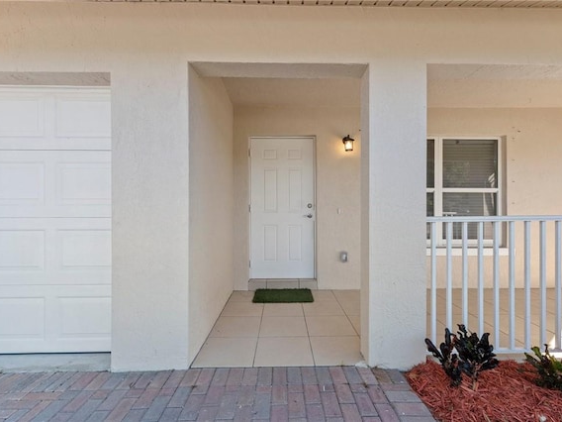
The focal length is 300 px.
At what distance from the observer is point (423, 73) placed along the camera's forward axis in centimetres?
219

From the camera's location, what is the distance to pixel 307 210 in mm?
4321

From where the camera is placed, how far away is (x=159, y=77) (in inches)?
86.0

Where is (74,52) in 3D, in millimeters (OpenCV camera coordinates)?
(-1438, -1100, 2161)

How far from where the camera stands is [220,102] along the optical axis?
10.8 ft

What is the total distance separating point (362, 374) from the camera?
2.08m

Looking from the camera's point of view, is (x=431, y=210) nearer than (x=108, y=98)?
No

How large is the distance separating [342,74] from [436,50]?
680 millimetres

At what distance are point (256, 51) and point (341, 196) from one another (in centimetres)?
246

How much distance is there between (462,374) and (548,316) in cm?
196

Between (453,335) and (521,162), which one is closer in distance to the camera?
(453,335)

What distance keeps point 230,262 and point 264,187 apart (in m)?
1.14

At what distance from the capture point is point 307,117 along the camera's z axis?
419cm

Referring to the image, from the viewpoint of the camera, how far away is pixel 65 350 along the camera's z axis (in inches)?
92.6

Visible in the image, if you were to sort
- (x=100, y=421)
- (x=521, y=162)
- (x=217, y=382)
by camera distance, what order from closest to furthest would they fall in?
(x=100, y=421) < (x=217, y=382) < (x=521, y=162)

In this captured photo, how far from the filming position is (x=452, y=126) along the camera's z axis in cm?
420

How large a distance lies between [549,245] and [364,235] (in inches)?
141

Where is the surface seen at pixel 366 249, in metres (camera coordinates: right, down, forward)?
(0.63, 0.28, 2.24)

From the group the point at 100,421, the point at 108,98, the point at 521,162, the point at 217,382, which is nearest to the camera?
the point at 100,421

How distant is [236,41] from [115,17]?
2.81 feet

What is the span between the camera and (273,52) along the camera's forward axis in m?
2.18

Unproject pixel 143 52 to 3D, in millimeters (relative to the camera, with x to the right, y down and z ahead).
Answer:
(-967, -1122, 2178)

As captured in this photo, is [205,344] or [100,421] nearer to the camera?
[100,421]
